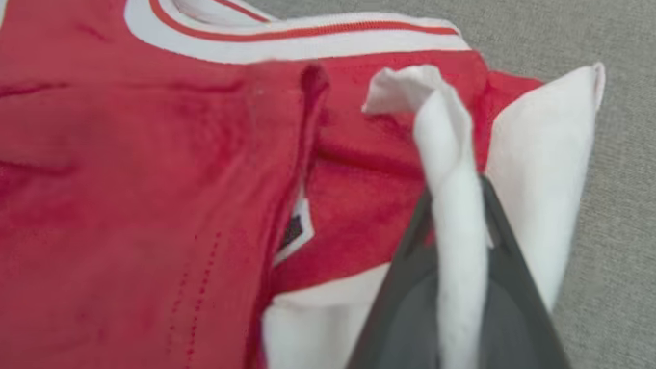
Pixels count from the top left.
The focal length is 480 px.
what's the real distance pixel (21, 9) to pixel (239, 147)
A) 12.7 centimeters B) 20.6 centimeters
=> A) 12.7 centimeters
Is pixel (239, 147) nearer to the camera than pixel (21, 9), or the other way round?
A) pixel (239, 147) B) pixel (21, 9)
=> A) pixel (239, 147)
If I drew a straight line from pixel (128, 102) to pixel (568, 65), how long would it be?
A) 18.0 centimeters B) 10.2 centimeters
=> A) 18.0 centimeters
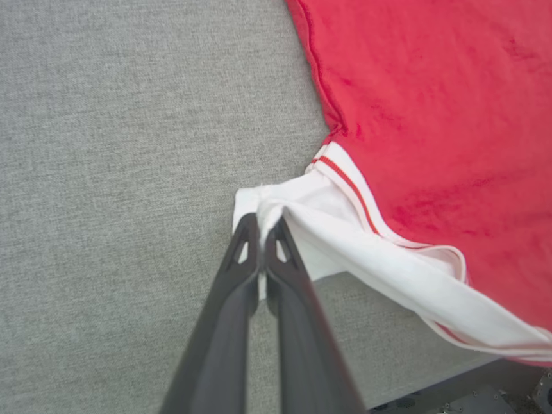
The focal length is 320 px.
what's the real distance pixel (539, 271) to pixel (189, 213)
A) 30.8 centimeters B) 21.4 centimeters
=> B) 21.4 centimeters
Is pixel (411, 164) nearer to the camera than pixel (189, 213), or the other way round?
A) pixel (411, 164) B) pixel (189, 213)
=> B) pixel (189, 213)
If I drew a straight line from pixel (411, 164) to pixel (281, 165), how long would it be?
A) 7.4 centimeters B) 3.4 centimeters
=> A) 7.4 centimeters
